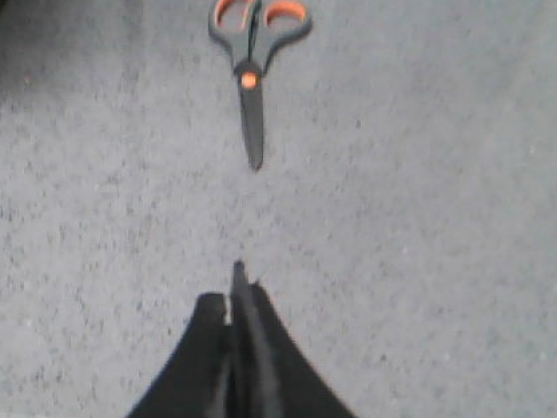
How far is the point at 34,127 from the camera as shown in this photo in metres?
0.39

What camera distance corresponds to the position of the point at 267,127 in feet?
1.39

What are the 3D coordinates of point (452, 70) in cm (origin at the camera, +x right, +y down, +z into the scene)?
(12.8, -10.3, 49.6)

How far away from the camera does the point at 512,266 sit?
0.38m

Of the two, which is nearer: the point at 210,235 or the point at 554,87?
the point at 210,235

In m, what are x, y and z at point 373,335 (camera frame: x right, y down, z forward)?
(0.046, 0.062, 0.335)

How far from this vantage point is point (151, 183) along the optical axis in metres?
0.38

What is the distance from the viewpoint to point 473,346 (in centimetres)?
34.1

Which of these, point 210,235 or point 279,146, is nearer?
point 210,235

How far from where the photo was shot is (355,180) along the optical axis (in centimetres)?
40.3

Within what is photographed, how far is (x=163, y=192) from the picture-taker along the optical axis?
14.66 inches

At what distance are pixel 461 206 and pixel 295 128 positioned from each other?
4.37 inches

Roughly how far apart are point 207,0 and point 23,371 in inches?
12.93

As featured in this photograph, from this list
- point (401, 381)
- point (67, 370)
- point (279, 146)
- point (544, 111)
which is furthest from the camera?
point (544, 111)

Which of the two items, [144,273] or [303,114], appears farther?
[303,114]

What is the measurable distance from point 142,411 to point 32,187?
1.015 ft

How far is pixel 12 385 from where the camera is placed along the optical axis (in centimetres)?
28.8

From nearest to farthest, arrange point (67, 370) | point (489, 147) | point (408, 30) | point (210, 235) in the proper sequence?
point (67, 370), point (210, 235), point (489, 147), point (408, 30)

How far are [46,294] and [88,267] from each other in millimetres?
25

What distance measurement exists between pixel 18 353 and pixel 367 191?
0.700 feet

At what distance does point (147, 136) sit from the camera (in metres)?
0.40

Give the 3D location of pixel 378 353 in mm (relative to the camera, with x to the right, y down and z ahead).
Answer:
(48, 69, 330)

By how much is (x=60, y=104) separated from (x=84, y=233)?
0.11 meters
